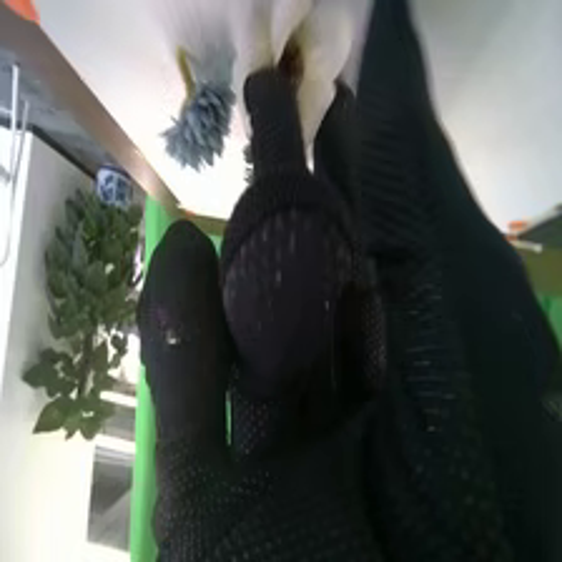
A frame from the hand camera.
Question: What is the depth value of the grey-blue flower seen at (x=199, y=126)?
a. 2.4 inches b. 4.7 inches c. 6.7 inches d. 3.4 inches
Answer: b

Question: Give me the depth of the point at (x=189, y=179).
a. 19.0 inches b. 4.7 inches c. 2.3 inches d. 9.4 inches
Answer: d

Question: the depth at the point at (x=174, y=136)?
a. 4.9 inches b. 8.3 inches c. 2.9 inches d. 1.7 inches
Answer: a

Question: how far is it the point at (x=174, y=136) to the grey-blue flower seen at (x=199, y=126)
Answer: 0.5 inches

